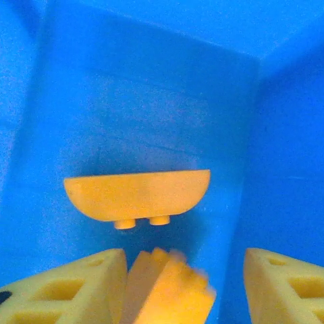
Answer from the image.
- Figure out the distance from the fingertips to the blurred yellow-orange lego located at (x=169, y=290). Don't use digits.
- Three centimetres.
